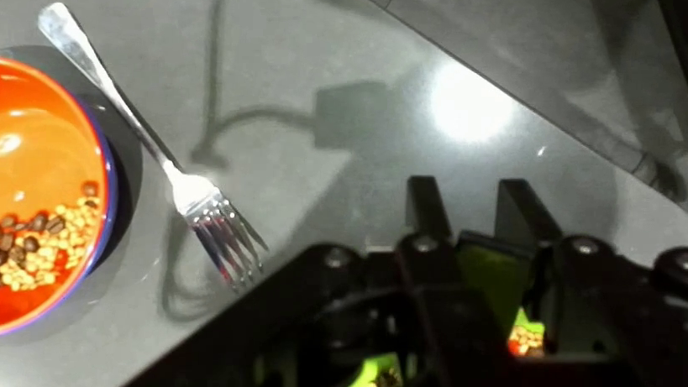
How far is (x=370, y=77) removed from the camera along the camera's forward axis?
34.9 cm

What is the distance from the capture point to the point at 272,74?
0.355 metres

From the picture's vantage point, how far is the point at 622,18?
122.1 centimetres

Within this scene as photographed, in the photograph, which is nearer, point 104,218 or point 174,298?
point 104,218

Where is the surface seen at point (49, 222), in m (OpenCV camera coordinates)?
(-0.162, 0.016, 0.346)

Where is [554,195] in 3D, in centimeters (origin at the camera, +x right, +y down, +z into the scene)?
(11.6, 0.1, 33.6)

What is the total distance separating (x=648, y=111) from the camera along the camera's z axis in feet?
3.968

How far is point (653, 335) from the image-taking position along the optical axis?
0.304 feet

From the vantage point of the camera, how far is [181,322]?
0.352m

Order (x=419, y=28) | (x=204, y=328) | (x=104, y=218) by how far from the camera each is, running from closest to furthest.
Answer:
(x=204, y=328), (x=104, y=218), (x=419, y=28)

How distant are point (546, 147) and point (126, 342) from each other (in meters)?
0.258

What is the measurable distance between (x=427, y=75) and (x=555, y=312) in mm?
233

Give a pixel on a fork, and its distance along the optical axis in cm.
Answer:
(139,128), 35.5 cm

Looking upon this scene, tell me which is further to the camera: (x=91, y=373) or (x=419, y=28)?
(x=419, y=28)

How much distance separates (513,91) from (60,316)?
1.047m

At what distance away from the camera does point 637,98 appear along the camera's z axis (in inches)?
47.71

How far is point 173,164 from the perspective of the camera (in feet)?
1.156

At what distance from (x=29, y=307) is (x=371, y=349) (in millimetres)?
270
